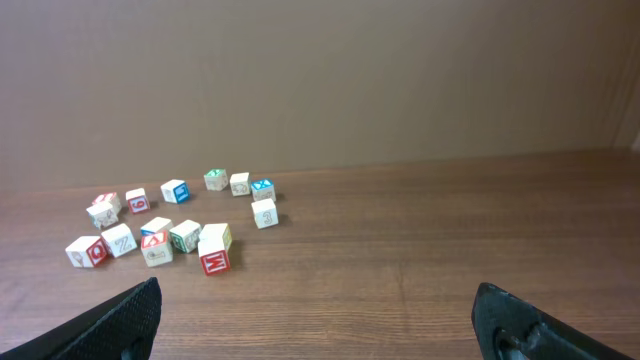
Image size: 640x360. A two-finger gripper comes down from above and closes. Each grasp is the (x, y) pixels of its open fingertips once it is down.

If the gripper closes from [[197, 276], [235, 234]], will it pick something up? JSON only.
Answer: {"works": true}

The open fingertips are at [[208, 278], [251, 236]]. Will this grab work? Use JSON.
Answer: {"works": false, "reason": "slips"}

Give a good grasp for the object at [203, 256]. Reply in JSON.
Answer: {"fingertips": [[194, 256], [238, 249]]}

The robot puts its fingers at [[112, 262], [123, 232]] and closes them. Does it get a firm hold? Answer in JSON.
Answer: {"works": true}

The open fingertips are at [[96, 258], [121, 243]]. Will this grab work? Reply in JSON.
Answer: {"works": false, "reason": "too_narrow"}

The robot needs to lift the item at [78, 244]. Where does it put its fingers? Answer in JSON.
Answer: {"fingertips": [[75, 270], [138, 233]]}

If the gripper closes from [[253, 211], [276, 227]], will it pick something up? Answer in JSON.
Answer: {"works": true}

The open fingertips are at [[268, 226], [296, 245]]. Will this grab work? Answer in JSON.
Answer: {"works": false, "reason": "misses"}

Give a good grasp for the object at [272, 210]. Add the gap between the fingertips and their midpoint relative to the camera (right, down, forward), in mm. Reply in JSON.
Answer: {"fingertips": [[247, 223], [284, 215]], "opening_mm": 54, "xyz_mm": [-74, 58, 472]}

